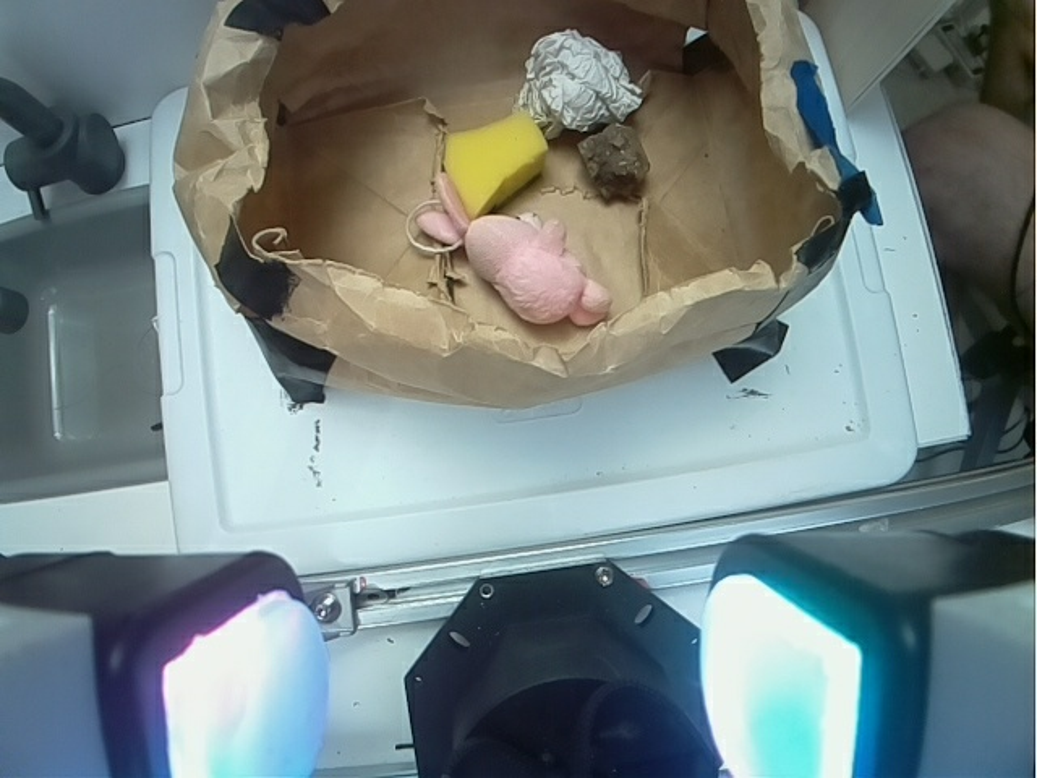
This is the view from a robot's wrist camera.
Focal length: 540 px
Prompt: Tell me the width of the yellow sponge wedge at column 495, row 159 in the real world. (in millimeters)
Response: Approx. 54 millimeters.

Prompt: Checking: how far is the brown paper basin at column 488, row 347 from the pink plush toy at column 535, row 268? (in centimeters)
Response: Approx. 10.1 centimeters.

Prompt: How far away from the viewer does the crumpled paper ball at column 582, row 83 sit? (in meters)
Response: Approx. 0.257 meters.

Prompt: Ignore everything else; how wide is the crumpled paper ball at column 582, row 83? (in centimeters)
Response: Approx. 5.5 centimeters.

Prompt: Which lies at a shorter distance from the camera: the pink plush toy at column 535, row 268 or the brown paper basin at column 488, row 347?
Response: The brown paper basin.

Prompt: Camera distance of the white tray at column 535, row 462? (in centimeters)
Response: Approx. 28.5 centimeters.

